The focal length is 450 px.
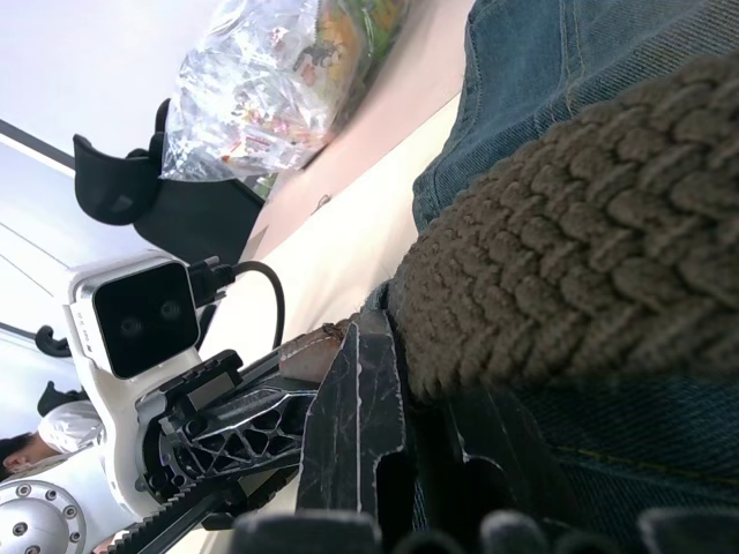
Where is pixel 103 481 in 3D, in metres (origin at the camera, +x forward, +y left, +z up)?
(0.211, 0.124, -0.096)

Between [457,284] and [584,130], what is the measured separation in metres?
0.026

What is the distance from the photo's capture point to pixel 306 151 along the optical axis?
0.553 meters

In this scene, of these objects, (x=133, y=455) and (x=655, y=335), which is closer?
(x=655, y=335)

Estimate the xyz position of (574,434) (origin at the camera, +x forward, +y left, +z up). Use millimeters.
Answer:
(104, -47, -37)

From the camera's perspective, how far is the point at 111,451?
0.171 m

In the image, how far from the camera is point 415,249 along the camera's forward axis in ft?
0.272

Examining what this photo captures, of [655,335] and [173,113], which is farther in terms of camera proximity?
[173,113]

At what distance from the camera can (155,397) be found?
6.66 inches

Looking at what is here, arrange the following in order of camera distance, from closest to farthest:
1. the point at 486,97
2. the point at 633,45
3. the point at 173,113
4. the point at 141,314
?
the point at 633,45 → the point at 141,314 → the point at 486,97 → the point at 173,113

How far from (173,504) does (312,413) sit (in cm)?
11.0

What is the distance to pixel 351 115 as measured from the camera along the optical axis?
0.503 metres

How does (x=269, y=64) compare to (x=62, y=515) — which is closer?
(x=62, y=515)

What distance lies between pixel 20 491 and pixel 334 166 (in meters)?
0.367

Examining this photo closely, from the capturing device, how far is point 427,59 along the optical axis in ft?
1.211

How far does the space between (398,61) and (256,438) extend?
402 millimetres

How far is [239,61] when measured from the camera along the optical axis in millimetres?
453

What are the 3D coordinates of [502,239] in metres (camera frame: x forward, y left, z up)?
(0.060, -0.018, 0.005)

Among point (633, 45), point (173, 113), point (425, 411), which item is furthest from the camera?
point (173, 113)

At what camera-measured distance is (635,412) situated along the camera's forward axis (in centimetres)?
9.6

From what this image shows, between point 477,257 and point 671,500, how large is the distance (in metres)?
0.072

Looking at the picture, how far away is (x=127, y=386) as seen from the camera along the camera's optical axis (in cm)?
18.0

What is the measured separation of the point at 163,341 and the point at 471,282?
156 millimetres
